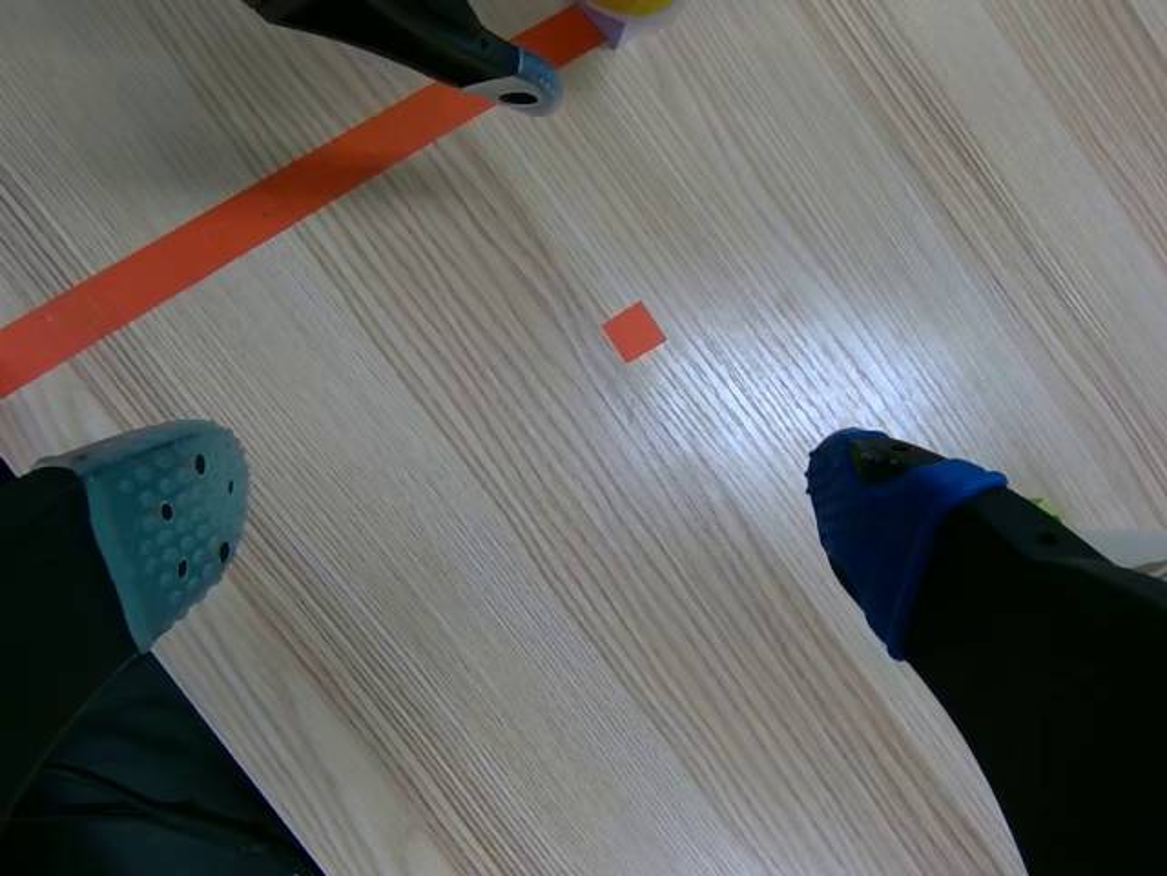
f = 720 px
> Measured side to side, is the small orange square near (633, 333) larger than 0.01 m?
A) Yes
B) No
A)
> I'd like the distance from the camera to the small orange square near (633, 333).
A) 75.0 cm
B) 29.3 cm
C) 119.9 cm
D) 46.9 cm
B)
